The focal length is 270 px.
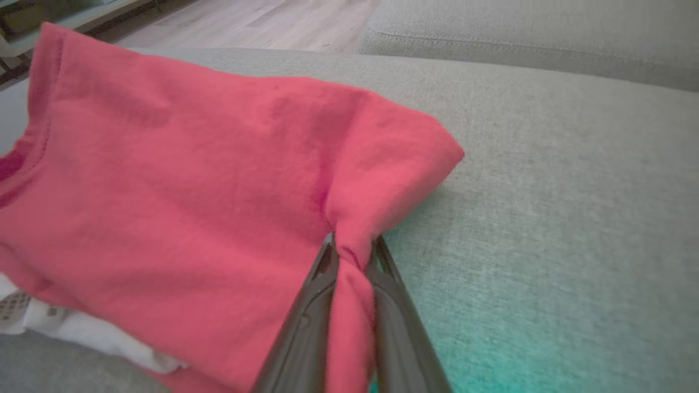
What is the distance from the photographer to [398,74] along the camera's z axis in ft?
0.69

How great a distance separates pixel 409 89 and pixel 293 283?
0.16 m

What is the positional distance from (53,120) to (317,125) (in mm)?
117

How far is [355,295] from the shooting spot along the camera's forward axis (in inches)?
2.89

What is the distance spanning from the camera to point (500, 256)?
0.10m

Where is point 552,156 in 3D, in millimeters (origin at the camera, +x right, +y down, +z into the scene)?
(103, -32, 134)

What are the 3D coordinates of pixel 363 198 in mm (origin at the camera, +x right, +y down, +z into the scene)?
(5, -7, 91)

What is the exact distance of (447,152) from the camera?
102 mm

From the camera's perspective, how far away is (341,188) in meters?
0.10

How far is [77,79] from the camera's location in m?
0.12

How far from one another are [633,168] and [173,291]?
8.11 inches

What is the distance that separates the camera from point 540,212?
0.11 m

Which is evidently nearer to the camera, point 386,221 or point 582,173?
point 386,221

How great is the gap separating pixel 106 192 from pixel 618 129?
0.836 ft

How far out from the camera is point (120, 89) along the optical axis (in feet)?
0.38

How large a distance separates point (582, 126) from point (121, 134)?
9.28 inches

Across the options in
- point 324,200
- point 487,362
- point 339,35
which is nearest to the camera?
point 487,362

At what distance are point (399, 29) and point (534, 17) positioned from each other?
0.573ft

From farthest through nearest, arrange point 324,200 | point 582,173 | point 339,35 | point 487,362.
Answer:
1. point 339,35
2. point 582,173
3. point 324,200
4. point 487,362

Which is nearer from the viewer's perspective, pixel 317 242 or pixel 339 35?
pixel 317 242

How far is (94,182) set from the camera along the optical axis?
99 millimetres

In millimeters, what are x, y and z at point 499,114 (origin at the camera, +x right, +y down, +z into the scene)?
(91, -63, 161)

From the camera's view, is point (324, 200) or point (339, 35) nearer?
point (324, 200)
